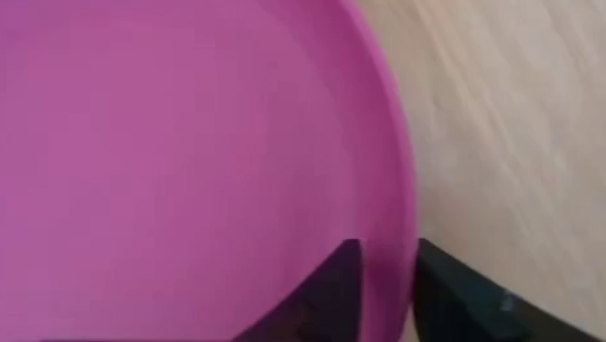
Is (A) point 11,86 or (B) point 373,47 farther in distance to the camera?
(A) point 11,86

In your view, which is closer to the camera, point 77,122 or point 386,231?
point 386,231

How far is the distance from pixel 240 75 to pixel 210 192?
35 millimetres

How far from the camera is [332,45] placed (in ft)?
0.386

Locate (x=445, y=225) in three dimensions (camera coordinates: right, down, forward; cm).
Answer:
(4.1, 1.6, 11.9)

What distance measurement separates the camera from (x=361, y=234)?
112mm

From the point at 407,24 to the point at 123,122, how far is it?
0.091 m

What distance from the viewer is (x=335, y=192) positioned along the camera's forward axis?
117 mm

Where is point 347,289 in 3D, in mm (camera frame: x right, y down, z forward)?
(8, 21, 76)

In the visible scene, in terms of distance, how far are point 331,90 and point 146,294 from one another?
80mm

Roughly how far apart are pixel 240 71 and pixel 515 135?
8.2cm

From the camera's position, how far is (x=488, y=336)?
59mm

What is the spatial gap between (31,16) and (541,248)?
0.168 meters

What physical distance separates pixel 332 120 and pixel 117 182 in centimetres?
6.8

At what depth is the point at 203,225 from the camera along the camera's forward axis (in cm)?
12.7

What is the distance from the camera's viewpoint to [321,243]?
11.7 cm

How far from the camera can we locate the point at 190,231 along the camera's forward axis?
128 mm

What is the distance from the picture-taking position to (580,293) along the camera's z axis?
0.355 feet

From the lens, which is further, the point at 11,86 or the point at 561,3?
the point at 11,86

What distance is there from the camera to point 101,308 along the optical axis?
0.131 metres

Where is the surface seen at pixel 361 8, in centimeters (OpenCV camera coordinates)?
(1.9, -5.1, 13.3)
